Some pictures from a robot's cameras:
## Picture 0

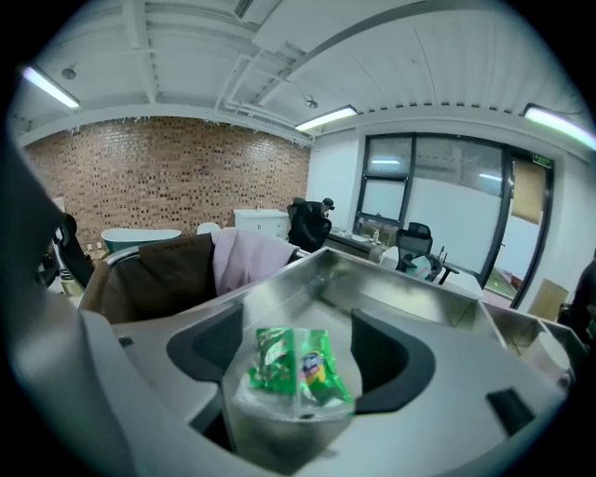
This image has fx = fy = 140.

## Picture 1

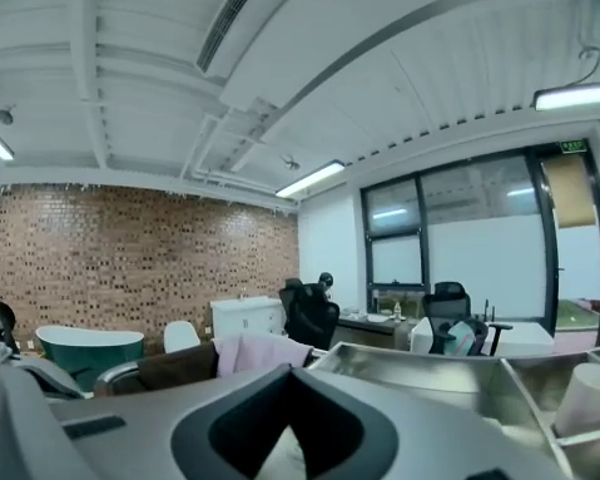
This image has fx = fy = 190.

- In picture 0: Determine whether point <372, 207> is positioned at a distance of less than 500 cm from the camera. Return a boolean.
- True
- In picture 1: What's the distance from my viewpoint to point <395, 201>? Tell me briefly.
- The depth is 281 cm.
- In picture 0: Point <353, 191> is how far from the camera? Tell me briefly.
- 253 cm.
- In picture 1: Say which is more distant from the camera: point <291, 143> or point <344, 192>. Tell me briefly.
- I think point <344, 192>.
